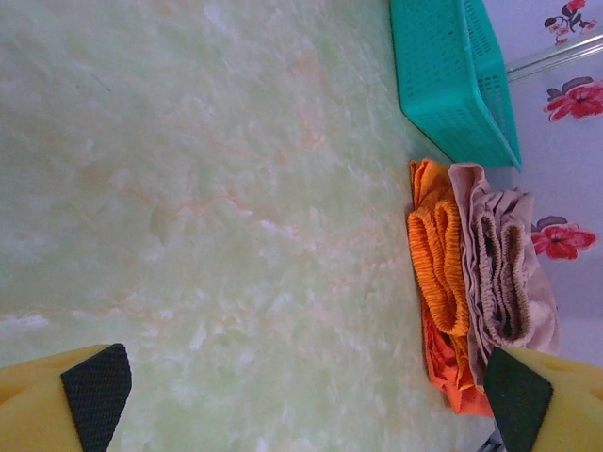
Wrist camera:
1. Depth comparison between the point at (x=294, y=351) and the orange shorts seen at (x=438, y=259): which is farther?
The orange shorts seen at (x=438, y=259), by depth.
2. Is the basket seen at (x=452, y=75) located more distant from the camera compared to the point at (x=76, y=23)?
yes
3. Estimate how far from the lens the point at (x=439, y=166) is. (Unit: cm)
Its depth is about 50.9cm.
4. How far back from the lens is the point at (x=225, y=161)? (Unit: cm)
24.0cm, roughly.
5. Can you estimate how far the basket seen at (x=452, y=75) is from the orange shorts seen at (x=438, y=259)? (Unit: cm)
It's about 22.6cm.
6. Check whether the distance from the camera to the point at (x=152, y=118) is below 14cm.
no
